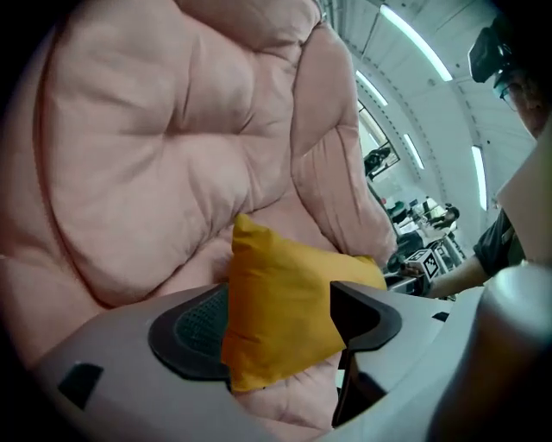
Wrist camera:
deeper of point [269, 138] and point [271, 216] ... Point [271, 216]
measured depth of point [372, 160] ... 2.071 m
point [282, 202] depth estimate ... 0.286 m
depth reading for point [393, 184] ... 3.727 m
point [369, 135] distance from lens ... 3.503 m
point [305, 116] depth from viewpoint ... 0.217 m
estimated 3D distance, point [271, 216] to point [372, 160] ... 2.852 m
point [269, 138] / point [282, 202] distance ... 0.135 m
